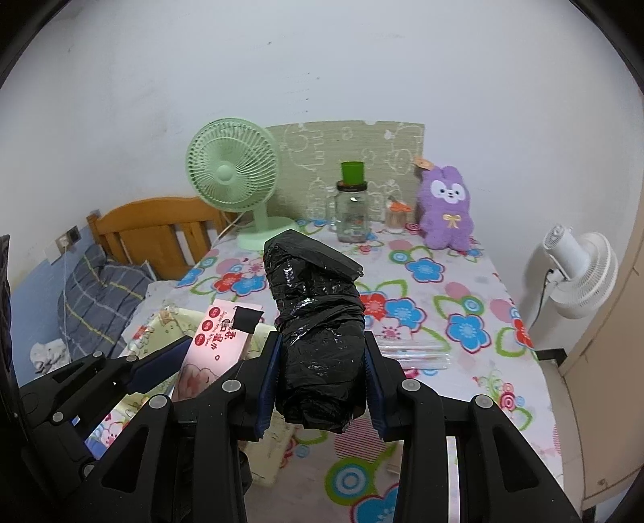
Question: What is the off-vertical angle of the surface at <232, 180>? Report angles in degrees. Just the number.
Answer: 11

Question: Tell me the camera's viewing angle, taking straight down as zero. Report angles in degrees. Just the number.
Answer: 58

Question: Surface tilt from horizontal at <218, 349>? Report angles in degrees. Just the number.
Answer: 17

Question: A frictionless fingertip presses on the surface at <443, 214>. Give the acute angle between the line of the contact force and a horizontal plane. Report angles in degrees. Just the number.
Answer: 35

